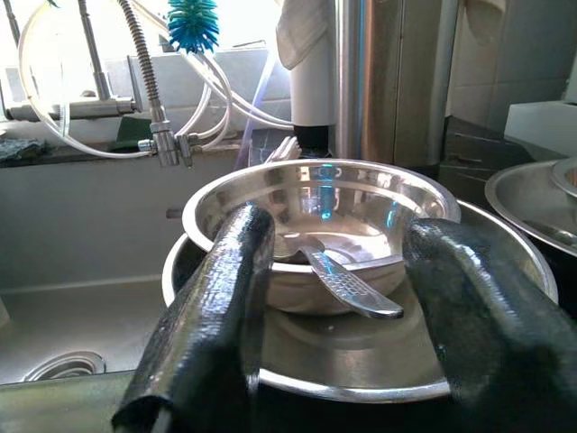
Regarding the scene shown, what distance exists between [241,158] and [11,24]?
0.358 metres

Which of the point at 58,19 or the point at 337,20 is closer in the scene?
the point at 337,20

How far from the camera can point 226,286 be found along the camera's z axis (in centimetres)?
6.3

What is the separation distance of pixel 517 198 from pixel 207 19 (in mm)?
356

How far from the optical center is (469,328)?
6.6cm

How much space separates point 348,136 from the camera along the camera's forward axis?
367 millimetres

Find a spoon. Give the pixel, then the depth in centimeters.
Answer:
[347, 284], 13.9 centimeters

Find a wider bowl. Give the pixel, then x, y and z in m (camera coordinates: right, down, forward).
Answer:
(360, 356), at (0.031, 0.064, 0.157)

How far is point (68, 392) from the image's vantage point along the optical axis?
15.8cm

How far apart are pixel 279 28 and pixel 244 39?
0.171 m

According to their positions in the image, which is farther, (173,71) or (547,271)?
(173,71)

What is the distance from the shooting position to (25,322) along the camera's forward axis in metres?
0.578

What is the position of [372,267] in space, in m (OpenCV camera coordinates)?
(0.036, 0.024, 0.155)

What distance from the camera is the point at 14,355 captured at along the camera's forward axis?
51.9cm

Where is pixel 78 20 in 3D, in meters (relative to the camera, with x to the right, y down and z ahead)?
(-0.293, -0.265, 0.496)

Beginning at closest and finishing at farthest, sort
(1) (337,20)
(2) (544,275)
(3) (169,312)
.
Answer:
(3) (169,312) → (2) (544,275) → (1) (337,20)

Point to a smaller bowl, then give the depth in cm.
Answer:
(317, 216), 23.8 cm

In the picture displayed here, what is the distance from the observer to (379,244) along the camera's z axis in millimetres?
214

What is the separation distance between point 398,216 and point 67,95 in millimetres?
543

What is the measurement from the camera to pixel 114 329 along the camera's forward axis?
1.814 ft
